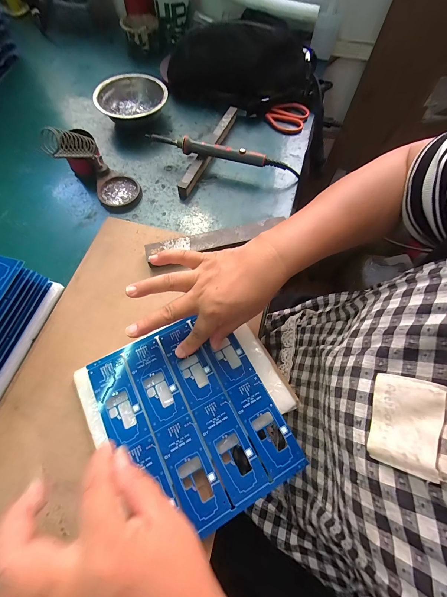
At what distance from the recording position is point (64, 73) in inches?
21.79

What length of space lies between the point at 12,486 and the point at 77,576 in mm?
184

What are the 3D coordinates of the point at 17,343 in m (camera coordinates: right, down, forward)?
(-0.248, 0.054, 0.306)

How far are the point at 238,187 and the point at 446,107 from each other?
0.50 meters

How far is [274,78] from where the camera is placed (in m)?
0.46

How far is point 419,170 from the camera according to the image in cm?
24.0

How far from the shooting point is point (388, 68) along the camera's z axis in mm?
508

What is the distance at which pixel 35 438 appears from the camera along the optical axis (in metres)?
0.27

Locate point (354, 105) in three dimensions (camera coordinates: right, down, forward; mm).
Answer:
(304, -448, 590)

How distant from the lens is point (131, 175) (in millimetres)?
427

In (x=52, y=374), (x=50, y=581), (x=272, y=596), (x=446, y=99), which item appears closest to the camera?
(x=50, y=581)

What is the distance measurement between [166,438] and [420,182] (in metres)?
0.35

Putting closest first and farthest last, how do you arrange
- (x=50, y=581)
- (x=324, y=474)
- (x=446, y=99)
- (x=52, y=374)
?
(x=50, y=581) < (x=324, y=474) < (x=52, y=374) < (x=446, y=99)

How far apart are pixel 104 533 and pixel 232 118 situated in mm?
550

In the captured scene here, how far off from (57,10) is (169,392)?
2.760 ft

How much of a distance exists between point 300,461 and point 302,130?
0.52 metres

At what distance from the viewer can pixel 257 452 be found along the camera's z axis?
24.9 centimetres

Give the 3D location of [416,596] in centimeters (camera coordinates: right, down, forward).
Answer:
(10.5, 16.1, 13.8)

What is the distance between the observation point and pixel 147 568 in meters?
0.14

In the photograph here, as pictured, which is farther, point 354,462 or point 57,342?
point 57,342

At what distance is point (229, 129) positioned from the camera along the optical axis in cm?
46.0

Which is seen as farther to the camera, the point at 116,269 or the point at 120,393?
the point at 116,269

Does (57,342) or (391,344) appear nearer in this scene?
(391,344)
